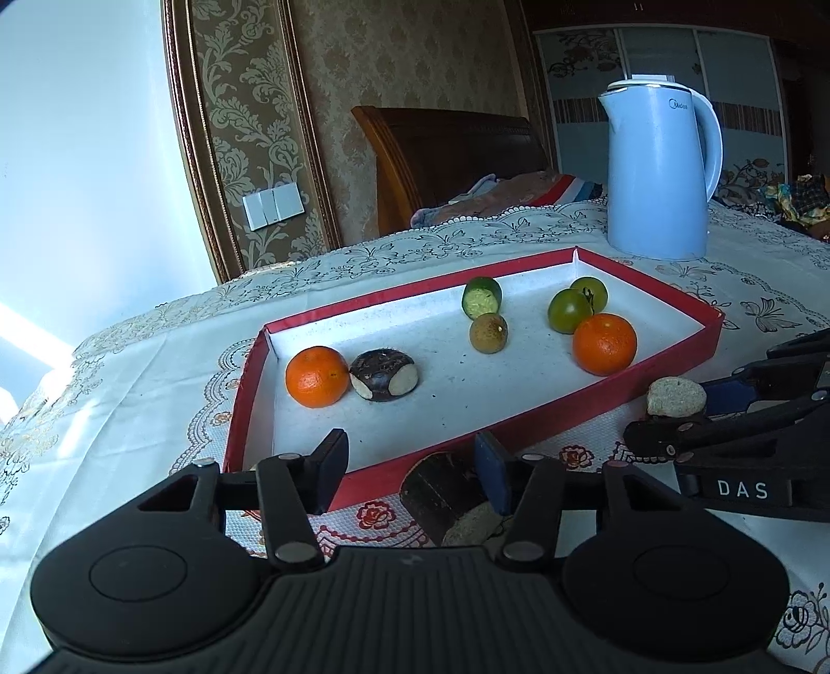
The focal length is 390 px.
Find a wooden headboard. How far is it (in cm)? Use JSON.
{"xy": [433, 155], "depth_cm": 134.4}
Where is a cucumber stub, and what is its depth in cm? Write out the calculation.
Location: (482, 293)
Edges: (461, 302), (501, 290)
Span in the image = √((501 - 461)² + (302 - 290)²) = 42 px
Real span ≈ 3.5 cm
Depth = focal length · real span / span in the image = 390 · 3.5 / 42 = 32.5 cm
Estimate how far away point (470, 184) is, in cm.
153.2
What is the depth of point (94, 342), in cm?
52.2
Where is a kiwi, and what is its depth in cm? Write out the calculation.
Location: (488, 331)
Edges: (488, 312), (488, 353)
Span in the image = 353 - 312 = 41 px
Real span ≈ 2.9 cm
Depth = focal length · real span / span in the image = 390 · 2.9 / 41 = 27.6 cm
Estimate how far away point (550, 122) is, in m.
2.859
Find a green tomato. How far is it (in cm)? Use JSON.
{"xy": [569, 307], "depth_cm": 26.8}
